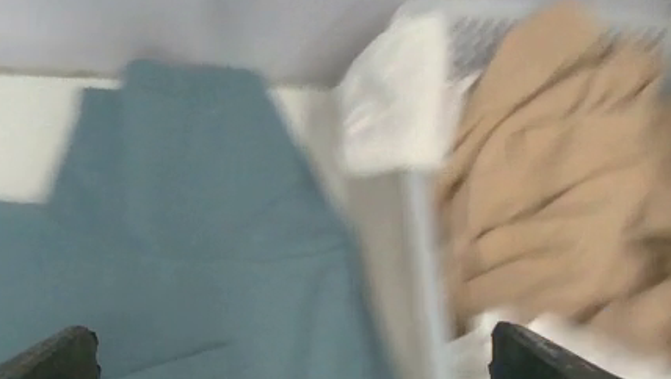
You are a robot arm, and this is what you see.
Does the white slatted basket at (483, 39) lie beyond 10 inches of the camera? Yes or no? yes
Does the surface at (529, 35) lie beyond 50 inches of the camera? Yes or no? no
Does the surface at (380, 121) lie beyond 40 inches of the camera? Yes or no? no
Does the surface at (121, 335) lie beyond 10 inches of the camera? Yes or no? yes
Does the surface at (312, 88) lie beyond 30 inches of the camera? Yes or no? no
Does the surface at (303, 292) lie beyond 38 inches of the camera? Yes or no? no
